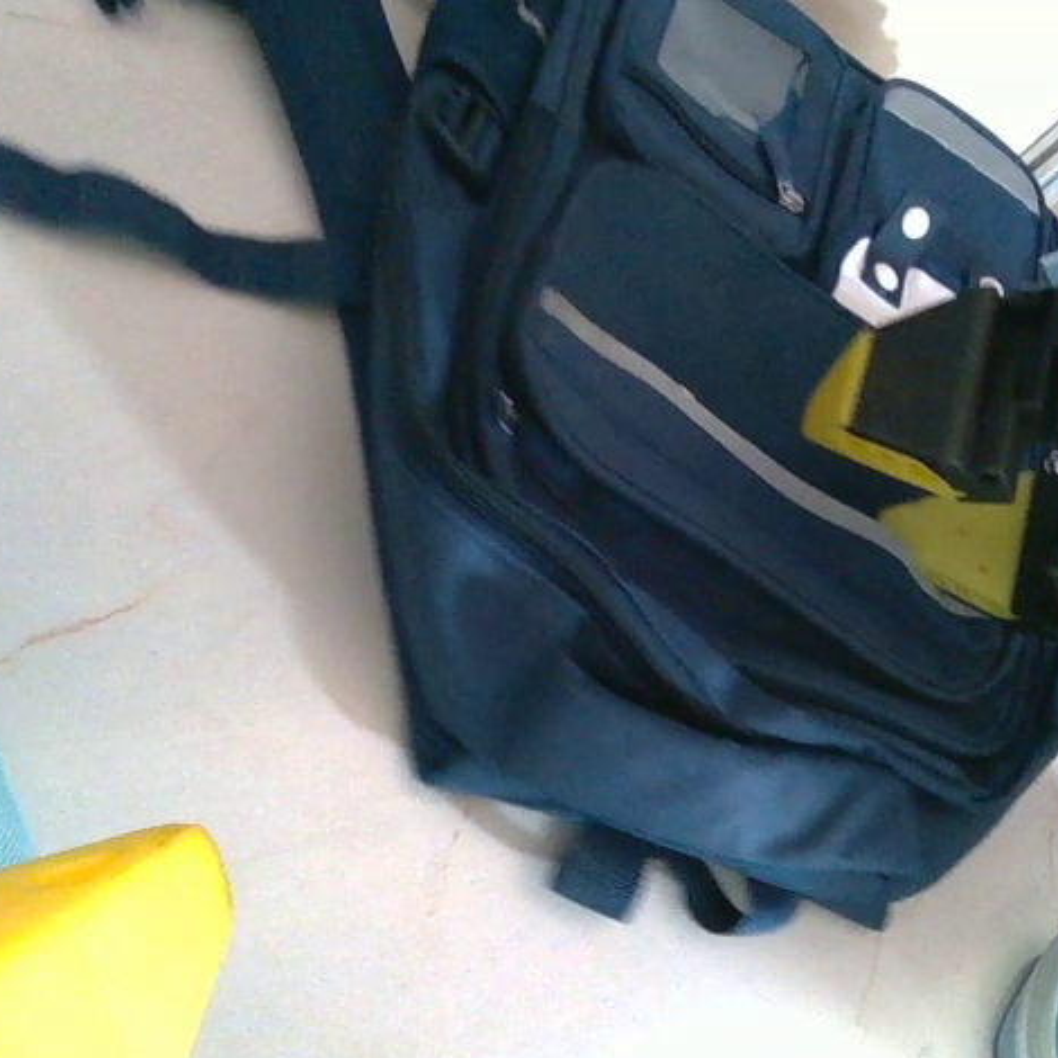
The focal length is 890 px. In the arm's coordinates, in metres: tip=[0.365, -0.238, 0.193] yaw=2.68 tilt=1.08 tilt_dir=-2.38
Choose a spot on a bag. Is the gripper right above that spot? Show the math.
Bag: at (674, 642)
Going straight down, the gripper lands at: (294, 976)
Error right in the image ≈ 0.073 m
Error up in the image ≈ 0.084 m
Image right, in the arm's axes = (cos(yaw), sin(yaw)) = (cos(2.68), sin(2.68)) = (-0.895, 0.445)
Image up, in the arm's axes = (-sin(yaw), cos(yaw)) = (-0.445, -0.895)
Move = error right × image right + error up × image up = 0.073 × (-0.895, 0.445) + 0.084 × (-0.445, -0.895) = (-0.103, -0.043) m
New position = tip + move = (0.365, -0.238) + (-0.103, -0.043) = (0.262, -0.281) m
Length of the move = √((-0.103)² + (-0.043)²) = 0.112 m
Lined up (within 0.02 m)? 0.112 ≥ 0.02, so no
